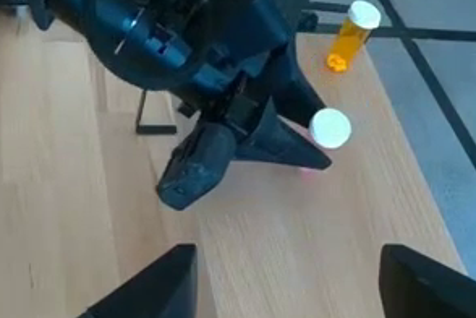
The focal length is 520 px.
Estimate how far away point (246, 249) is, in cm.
34.8
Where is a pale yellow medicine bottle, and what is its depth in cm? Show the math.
Position in the image: (360, 23)
Opposite edges: (338, 71), (370, 3)
Size in the image = sqrt((370 - 338)^2 + (71 - 3)^2) = 75 px
Physical size ≈ 6.6 cm
Depth = focal length * physical size / size in the image = 520 * 6.6 / 75 = 45.8 cm
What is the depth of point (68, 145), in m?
0.529
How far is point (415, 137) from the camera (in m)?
1.951
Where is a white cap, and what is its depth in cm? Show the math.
Position in the image: (331, 125)
Opposite edges: (310, 128), (350, 128)
Size in the image = 350 - 310 = 40 px
Physical size ≈ 3.0 cm
Depth = focal length * physical size / size in the image = 520 * 3.0 / 40 = 39.0 cm
